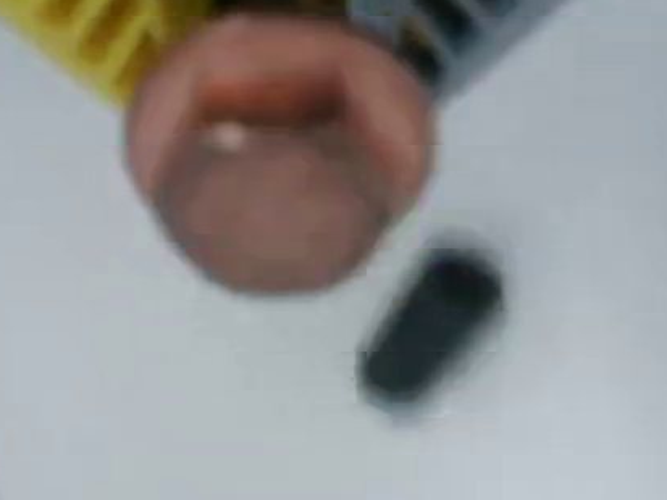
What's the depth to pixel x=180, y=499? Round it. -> 10 inches from the camera.
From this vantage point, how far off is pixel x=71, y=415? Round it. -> I'd say 10 inches.
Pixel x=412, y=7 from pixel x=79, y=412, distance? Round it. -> Around 9 inches.
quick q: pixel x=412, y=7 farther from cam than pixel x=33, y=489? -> No.
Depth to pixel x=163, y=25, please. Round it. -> About 3 inches.
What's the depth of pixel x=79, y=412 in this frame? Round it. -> Pixel x=79, y=412 sits about 10 inches away.
